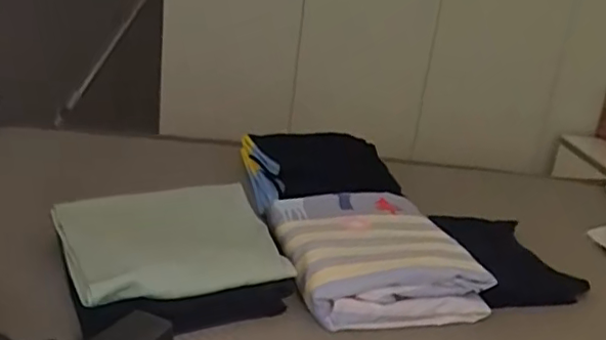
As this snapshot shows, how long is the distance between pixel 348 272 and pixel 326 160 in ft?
1.14

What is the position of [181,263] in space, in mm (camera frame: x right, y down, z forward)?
(-142, 110, 730)

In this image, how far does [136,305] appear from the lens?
0.69 metres

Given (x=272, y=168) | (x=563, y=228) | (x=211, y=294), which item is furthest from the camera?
(x=563, y=228)

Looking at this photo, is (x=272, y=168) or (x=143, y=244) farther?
(x=272, y=168)

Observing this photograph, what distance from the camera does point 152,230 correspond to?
825 millimetres

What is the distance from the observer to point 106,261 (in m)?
0.84

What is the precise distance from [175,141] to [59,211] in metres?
0.49

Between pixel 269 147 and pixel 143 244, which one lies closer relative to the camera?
pixel 143 244

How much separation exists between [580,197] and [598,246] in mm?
376

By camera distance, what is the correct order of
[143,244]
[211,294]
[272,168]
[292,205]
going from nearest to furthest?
[211,294] → [143,244] → [292,205] → [272,168]

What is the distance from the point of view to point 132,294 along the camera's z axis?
690 mm

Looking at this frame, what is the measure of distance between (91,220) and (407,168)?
76.3 cm

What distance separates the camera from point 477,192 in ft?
4.71

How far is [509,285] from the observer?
895 mm

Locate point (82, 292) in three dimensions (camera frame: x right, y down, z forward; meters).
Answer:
(-0.239, 0.133, 0.677)

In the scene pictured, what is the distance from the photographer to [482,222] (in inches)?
40.86

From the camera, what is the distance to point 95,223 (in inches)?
32.98

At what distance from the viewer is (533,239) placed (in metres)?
1.43

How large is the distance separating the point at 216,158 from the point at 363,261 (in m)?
0.59

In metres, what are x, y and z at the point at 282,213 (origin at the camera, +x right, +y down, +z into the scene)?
(-0.032, 0.067, 0.956)

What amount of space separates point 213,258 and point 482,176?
870 millimetres

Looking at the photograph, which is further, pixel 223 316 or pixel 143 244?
pixel 143 244
